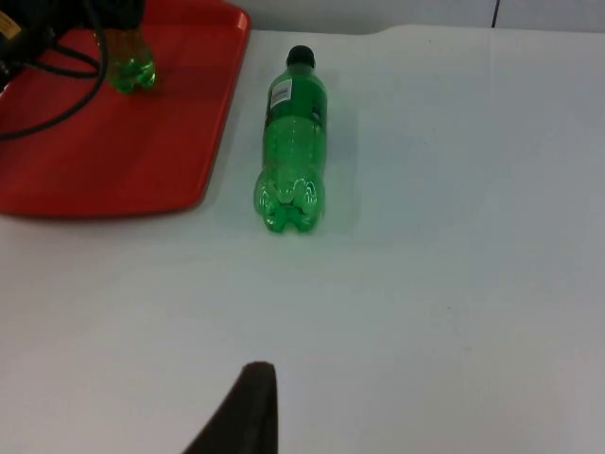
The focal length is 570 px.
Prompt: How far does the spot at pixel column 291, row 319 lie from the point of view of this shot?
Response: Approximately 453 millimeters

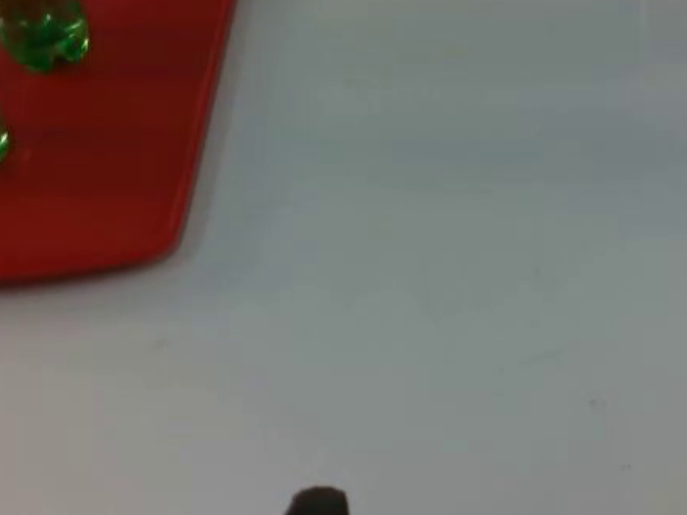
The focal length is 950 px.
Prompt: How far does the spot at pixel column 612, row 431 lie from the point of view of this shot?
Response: Approximately 437 millimeters

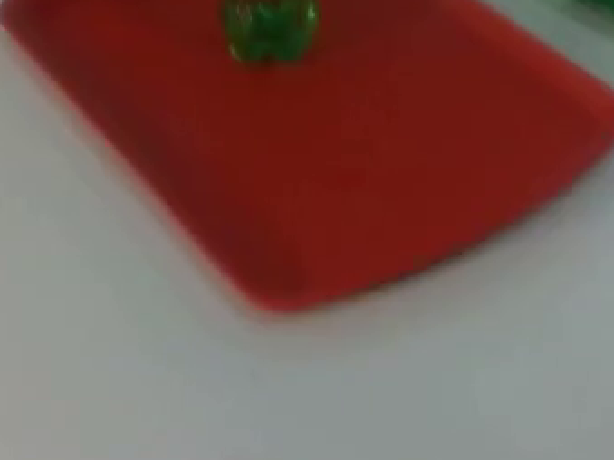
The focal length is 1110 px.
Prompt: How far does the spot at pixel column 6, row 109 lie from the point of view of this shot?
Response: Approximately 679 millimeters

